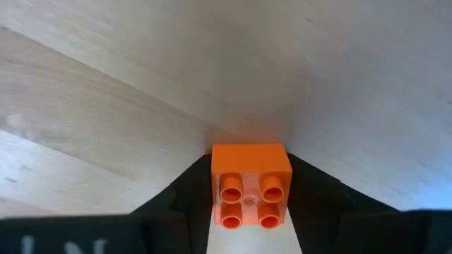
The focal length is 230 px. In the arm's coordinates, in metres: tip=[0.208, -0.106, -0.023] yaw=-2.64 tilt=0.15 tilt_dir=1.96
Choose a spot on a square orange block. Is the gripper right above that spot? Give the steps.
Square orange block: at (251, 185)
Spot straight below the gripper: (246, 165)
Error right in the image: about 0.000 m
Error up in the image: about 0.008 m (measured in the arm's xy plane; from this camera angle, the point appears below the landing spot)
Image right, in the arm's axes = (cos(yaw), sin(yaw)) = (cos(-2.64), sin(-2.64)) = (-0.877, -0.481)
Image up, in the arm's axes = (-sin(yaw), cos(yaw)) = (0.481, -0.877)
Move = error right * image right + error up * image up = 0.000 * (-0.877, -0.481) + 0.008 * (0.481, -0.877) = (0.004, -0.007) m
New position = tip + move = (0.208, -0.106) + (0.004, -0.007) = (0.212, -0.113) m
Distance to move = sqrt(0.004^2 + (-0.007)^2) = 0.008 m
Lined up (within 0.02 m)? 0.008 < 0.02, so yes
